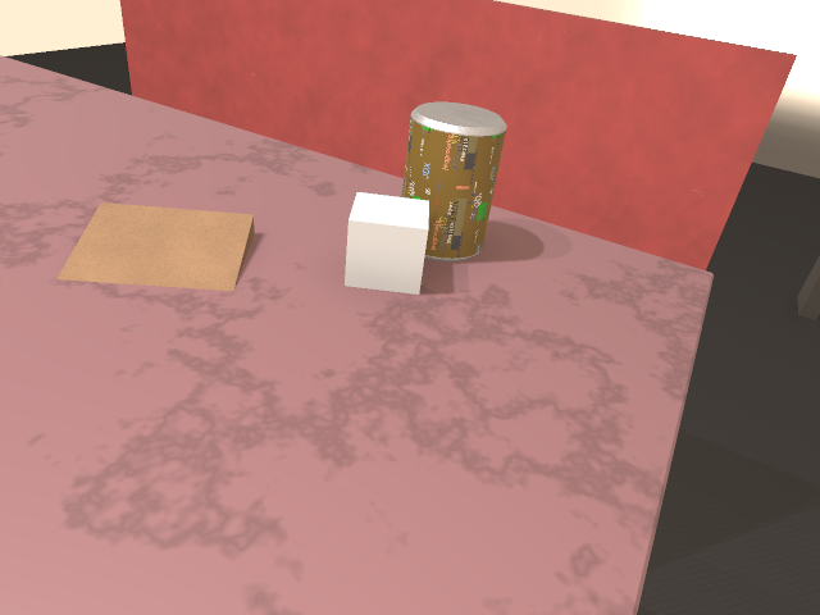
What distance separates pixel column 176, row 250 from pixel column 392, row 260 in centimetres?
16.0
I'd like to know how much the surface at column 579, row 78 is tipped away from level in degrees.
90
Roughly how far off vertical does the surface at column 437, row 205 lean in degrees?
0
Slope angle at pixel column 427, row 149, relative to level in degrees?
90
